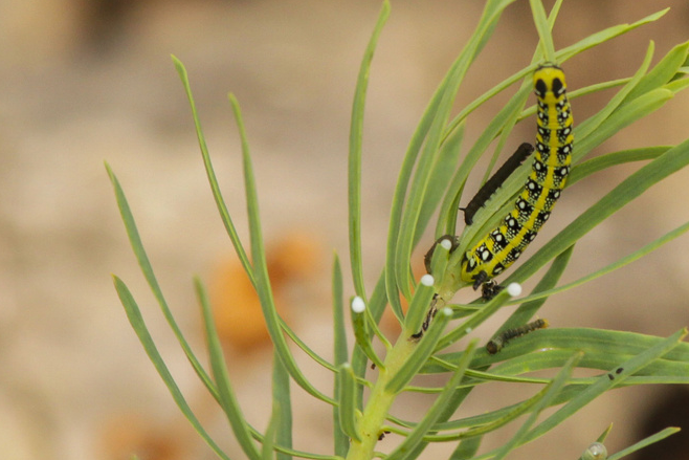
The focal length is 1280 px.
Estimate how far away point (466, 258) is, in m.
0.14
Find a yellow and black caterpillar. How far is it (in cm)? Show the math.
Location: (520, 189)
Opposite edges: (476, 289), (562, 72)
Apparent size = √((562 - 476)² + (289 - 72)²) = 233 px
True size ≈ 2.6 cm
Depth = focal length · true size / apparent size = 1280 · 2.6 / 233 = 14.3 cm
